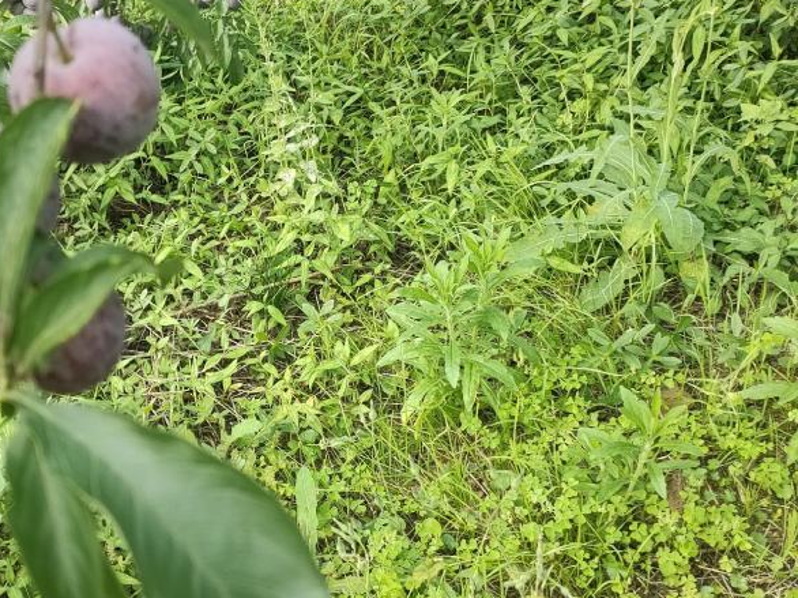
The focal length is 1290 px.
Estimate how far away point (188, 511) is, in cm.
30.2
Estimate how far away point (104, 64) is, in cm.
36.0
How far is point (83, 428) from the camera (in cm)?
31.6
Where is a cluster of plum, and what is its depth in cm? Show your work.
Position in the image: (94, 139)
Edges: (36, 380), (76, 21)
Size in pixels = √((76 - 36)² + (380 - 21)²) = 361 px
Real size ≈ 10.2 cm
Depth = focal length · real size / size in pixels = 1290 · 10.2 / 361 = 36.4 cm
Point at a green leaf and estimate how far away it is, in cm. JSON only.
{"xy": [210, 553], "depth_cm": 29.8}
